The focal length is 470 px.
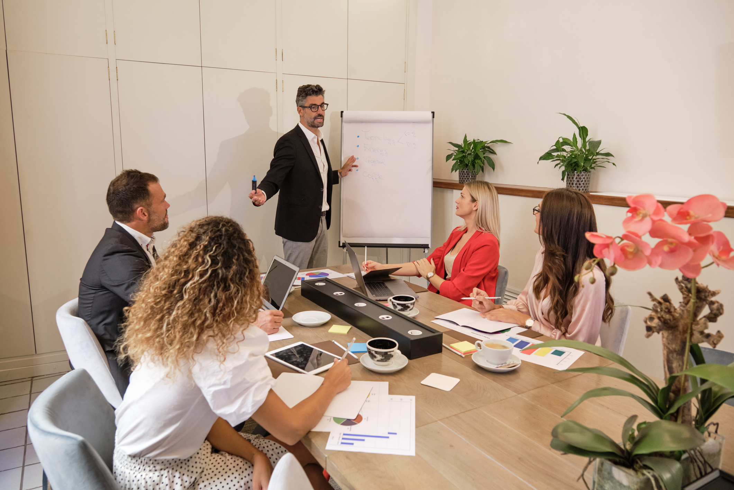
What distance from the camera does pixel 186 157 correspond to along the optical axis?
11.8 ft

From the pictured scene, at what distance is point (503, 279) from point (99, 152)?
284cm

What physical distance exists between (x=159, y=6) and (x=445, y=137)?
8.28 feet

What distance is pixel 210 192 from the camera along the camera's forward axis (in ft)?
12.2

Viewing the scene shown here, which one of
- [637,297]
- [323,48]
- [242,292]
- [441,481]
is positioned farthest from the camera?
[323,48]

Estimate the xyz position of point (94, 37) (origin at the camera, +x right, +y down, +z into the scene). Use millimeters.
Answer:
(-1839, -1399, 3193)

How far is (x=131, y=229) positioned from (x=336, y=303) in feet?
3.12

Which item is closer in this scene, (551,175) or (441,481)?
(441,481)

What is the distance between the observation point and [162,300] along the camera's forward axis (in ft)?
3.76

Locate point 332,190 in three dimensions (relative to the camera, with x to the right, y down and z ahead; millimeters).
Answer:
(-306, -490, 4234)

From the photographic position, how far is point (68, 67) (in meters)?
3.15

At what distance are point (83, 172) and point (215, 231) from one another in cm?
267

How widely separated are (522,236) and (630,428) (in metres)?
2.74

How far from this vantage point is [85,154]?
3275 millimetres

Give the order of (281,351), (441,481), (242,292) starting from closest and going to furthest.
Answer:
(441,481), (242,292), (281,351)

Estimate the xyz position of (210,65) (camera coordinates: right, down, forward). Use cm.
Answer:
(-118, -136, 358)

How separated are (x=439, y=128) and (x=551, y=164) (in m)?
1.34

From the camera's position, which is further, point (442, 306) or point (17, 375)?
point (17, 375)

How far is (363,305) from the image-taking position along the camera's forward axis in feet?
6.28

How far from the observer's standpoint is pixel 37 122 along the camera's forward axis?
3115 millimetres

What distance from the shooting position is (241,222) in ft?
12.7

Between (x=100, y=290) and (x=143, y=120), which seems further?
(x=143, y=120)

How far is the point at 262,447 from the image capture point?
1370 mm
